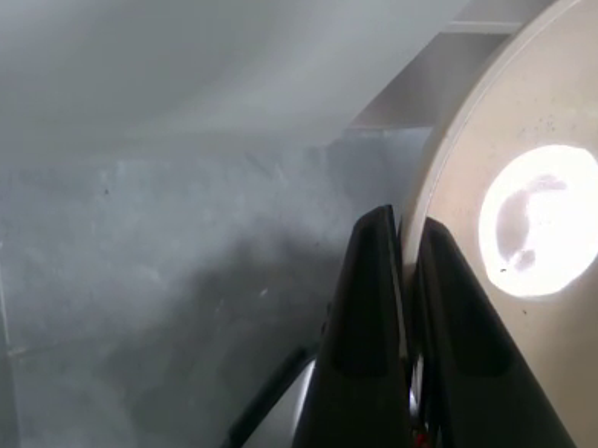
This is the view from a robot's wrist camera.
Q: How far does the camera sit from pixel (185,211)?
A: 73.7cm
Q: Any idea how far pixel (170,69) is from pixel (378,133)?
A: 50.2cm
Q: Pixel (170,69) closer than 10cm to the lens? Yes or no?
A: no
